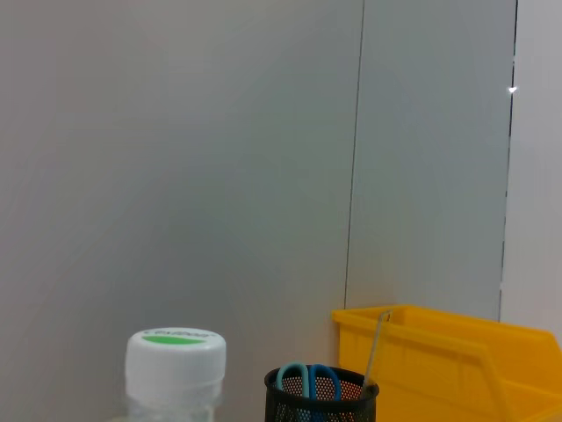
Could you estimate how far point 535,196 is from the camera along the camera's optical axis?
34.48 inches

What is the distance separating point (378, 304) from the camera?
0.668m

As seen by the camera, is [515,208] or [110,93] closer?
[110,93]

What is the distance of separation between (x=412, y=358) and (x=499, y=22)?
2.007 ft

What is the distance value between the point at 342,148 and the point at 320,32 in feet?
0.425

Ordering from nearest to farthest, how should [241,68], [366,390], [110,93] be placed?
[366,390] → [110,93] → [241,68]

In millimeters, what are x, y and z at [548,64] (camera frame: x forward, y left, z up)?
(870, -440, 240)

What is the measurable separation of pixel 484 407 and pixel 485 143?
49.4cm

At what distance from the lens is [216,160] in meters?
0.497

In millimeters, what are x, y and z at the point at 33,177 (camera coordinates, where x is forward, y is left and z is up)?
(392, 175, 27)

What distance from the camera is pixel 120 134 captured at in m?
0.435

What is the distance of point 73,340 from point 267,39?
33.3cm

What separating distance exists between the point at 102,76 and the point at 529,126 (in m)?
0.722

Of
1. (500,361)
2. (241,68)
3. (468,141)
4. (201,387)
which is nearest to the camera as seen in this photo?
(201,387)

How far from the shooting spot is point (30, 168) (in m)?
0.391

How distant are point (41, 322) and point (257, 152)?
0.811 ft

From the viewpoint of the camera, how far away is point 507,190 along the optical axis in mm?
907

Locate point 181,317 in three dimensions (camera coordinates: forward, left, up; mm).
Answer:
(475, 83, -92)

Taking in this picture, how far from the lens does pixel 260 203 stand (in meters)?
0.534

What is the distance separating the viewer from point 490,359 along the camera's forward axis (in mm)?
467

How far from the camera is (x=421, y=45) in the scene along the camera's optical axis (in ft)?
2.373

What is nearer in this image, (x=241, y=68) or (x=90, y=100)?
(x=90, y=100)

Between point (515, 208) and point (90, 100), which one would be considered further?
point (515, 208)
